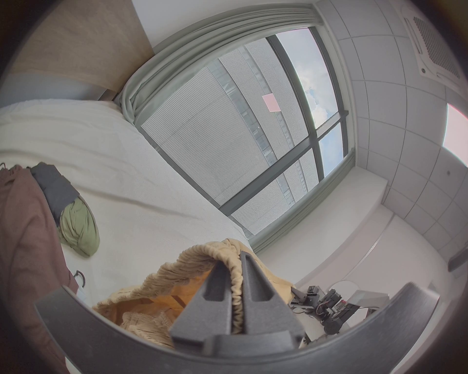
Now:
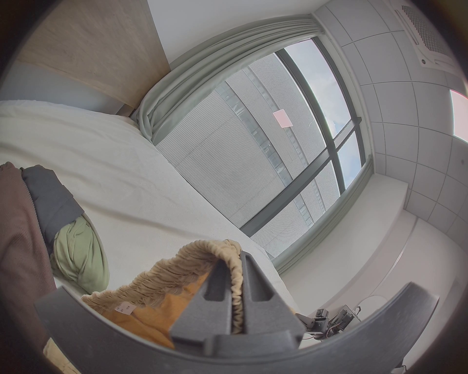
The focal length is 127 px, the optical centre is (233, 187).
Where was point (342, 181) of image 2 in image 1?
[322, 169]
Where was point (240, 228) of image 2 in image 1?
[220, 207]
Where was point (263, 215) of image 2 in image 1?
[243, 195]
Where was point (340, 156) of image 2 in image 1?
[321, 145]
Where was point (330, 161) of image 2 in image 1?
[310, 149]
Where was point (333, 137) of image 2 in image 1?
[317, 127]
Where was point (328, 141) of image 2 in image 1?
[310, 130]
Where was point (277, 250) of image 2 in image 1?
[256, 229]
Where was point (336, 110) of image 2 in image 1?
[324, 99]
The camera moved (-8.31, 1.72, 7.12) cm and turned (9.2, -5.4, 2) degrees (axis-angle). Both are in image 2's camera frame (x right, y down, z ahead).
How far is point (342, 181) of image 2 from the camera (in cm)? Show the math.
Same point in image 1: (322, 169)
Lens distortion: too large to triangulate
Depth ≈ 165.2 cm
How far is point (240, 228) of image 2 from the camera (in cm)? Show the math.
Same point in image 1: (220, 207)
Lens distortion: small
Corrected for the turn = (220, 207) rotated by (-9.2, 5.4, -2) degrees = (233, 229)
Shift in x = 233 - 240 = -7 px, too small to triangulate
Depth ≈ 149.5 cm
